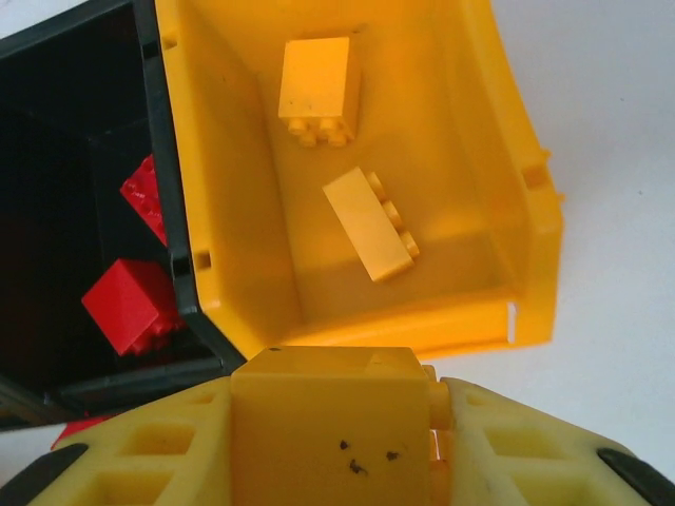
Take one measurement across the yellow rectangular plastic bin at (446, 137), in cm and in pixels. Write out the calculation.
Real span ≈ 12.4 cm
Edge pixels: (182, 178), (548, 176)
Span in the image = √((548 - 182)² + (178 - 176)²) = 366 px
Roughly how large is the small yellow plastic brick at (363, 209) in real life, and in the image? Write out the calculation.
Real span ≈ 4.9 cm
Edge pixels: (344, 175), (399, 271)
Span in the image = √((399 - 344)² + (271 - 175)²) = 111 px
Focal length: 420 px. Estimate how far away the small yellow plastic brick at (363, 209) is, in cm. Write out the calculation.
Distance = focal length · real span / span in the image = 420 · 4.9 / 111 = 18.5 cm
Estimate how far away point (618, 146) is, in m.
0.188
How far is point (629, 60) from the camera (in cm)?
19.0
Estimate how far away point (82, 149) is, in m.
0.258
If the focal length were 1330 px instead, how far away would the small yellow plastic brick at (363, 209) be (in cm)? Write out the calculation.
Distance = focal length · real span / span in the image = 1330 · 4.9 / 111 = 58.7 cm
